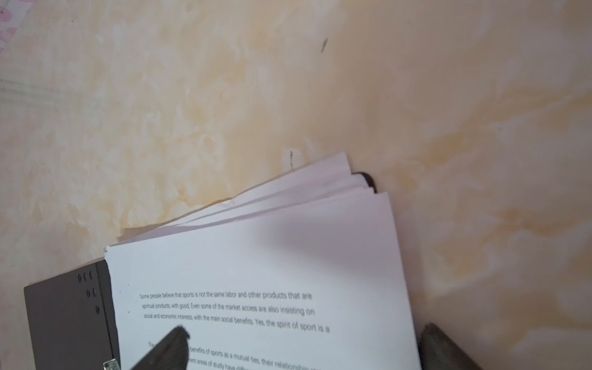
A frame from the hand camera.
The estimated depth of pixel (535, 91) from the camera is 7.8 centimetres.
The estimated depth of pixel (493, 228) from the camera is 8.4 centimetres.
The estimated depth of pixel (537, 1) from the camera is 7.7 centimetres.
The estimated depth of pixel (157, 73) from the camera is 18.1 centimetres.
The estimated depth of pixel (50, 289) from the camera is 30.6 centimetres.
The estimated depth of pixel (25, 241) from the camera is 35.8 centimetres.
